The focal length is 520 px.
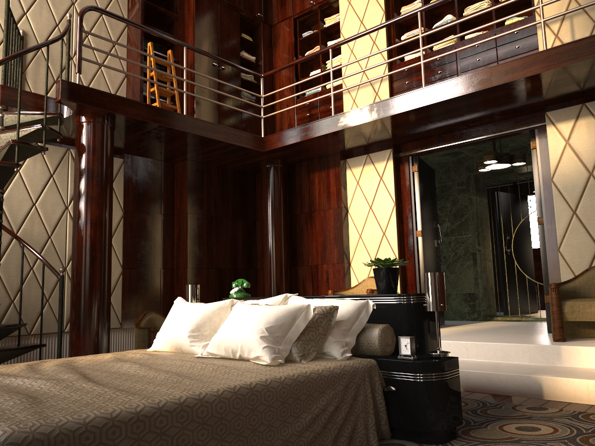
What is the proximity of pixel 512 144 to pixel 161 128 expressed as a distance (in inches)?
154

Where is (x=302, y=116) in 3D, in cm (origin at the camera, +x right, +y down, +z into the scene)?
(6, -131, 633)

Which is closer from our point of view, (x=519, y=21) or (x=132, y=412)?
(x=132, y=412)

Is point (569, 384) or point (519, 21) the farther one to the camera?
point (519, 21)

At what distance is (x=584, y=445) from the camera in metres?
2.18

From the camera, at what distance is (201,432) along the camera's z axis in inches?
62.9

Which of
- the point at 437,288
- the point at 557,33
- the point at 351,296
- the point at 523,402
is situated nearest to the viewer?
the point at 437,288

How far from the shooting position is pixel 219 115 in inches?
235

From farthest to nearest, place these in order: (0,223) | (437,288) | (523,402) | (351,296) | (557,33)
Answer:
(557,33) > (0,223) > (523,402) > (351,296) > (437,288)

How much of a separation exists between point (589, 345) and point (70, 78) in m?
5.06

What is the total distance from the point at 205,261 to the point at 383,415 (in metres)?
3.81

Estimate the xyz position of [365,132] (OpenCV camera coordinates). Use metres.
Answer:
(0.66, -0.88, 5.00)

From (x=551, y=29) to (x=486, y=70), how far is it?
96 centimetres

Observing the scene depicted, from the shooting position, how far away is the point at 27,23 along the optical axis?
16.0 ft

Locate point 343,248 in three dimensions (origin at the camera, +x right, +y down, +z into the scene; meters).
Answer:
(0.50, 0.28, 5.56)

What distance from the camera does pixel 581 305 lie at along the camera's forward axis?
368 cm

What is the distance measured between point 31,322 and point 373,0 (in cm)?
476

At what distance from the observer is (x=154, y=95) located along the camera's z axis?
588cm

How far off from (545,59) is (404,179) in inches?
76.7

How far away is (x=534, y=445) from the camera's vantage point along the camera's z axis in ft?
7.23

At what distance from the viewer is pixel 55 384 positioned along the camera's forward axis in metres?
1.79

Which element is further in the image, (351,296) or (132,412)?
(351,296)

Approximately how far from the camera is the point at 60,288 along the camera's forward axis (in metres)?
4.10
